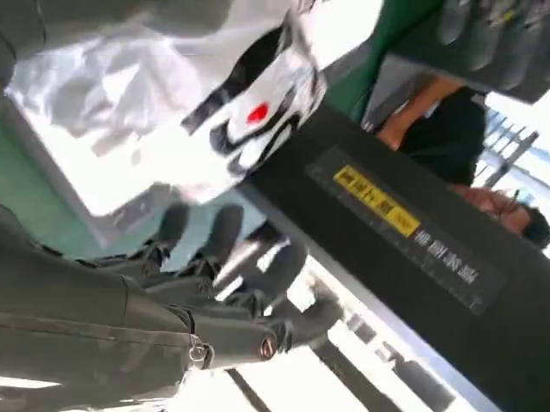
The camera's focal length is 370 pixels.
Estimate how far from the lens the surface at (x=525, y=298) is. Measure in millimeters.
369mm
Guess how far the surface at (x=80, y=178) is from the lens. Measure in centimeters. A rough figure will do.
31cm
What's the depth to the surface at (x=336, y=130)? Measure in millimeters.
467mm
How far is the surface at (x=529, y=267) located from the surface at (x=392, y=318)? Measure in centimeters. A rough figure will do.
15cm
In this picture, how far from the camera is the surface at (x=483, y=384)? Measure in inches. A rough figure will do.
13in
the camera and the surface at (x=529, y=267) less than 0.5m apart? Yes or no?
yes
